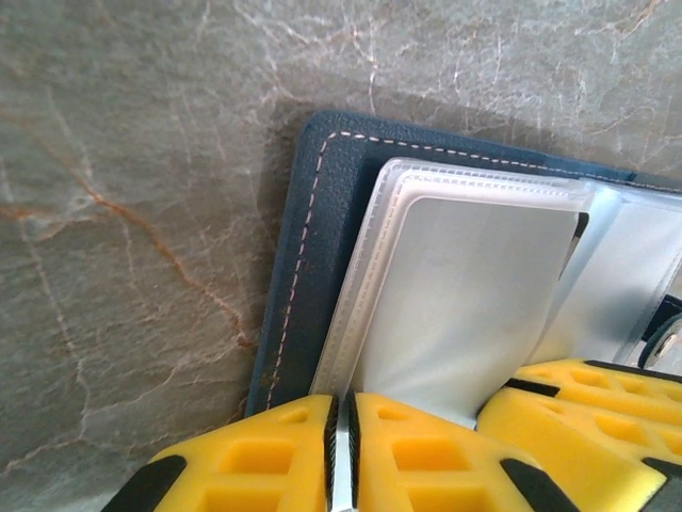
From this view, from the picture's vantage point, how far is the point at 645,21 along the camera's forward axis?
102 mm

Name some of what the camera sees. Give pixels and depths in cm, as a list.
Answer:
- stitched navy cover (314, 224): 7.4 cm

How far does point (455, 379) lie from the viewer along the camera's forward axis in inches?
4.21

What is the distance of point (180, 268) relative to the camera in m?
0.069

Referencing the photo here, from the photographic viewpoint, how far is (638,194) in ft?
0.404

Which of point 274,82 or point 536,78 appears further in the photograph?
point 536,78

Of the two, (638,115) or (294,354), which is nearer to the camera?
(294,354)

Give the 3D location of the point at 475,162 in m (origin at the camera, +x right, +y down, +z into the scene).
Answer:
(0.029, -0.020, 0.088)

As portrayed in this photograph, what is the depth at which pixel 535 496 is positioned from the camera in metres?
0.054

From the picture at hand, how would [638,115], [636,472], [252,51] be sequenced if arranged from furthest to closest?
[638,115], [636,472], [252,51]

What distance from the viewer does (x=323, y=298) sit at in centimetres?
8.2

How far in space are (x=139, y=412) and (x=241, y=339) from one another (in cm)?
2.2

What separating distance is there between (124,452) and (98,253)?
0.134 ft

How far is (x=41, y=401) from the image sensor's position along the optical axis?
6.6cm

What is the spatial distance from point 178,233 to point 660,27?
0.126 meters

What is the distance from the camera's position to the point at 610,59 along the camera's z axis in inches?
3.98

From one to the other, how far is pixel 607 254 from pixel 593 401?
43 millimetres

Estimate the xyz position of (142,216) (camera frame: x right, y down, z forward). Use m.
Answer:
(-0.029, -0.006, 0.062)
